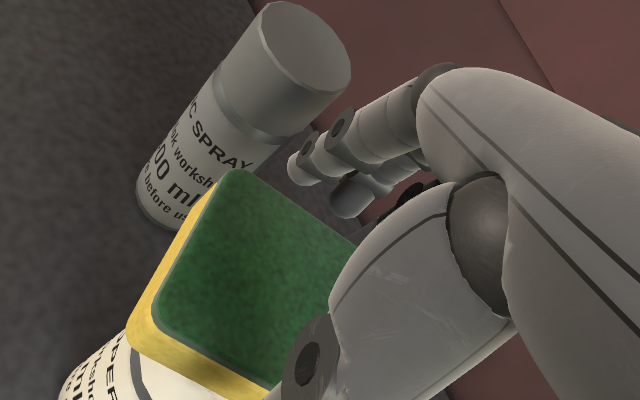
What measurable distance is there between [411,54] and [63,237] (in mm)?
341

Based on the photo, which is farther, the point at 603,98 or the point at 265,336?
the point at 603,98

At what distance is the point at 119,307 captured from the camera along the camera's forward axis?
370 millimetres

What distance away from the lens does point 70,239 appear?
370mm

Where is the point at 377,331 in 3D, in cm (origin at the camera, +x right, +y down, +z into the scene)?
(1.0, 2.3, 9.2)

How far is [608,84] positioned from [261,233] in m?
0.32

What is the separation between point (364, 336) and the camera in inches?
3.70

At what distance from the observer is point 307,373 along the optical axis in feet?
0.35

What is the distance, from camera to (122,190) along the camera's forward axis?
0.41 m

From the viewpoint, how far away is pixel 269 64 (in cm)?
27.6

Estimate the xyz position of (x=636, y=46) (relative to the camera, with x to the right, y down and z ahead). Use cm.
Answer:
(22.2, -10.8, 36.6)

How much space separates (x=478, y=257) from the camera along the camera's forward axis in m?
0.08

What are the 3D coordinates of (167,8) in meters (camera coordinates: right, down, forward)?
(-0.154, -0.194, 0.526)

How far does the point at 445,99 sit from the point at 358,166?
6.6 cm

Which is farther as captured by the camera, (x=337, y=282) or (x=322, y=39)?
(x=322, y=39)

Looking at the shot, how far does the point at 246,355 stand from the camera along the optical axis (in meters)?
0.15

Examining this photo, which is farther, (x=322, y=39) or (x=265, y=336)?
(x=322, y=39)

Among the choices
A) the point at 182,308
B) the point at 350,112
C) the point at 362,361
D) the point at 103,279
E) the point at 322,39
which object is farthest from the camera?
the point at 103,279

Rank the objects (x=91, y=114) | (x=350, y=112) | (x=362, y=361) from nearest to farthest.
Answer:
(x=362, y=361) < (x=350, y=112) < (x=91, y=114)

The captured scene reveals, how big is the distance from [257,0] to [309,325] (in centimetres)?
58.2

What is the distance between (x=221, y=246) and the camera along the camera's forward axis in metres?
0.17

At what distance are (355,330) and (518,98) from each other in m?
0.05

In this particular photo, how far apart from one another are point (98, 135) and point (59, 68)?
6.5 centimetres
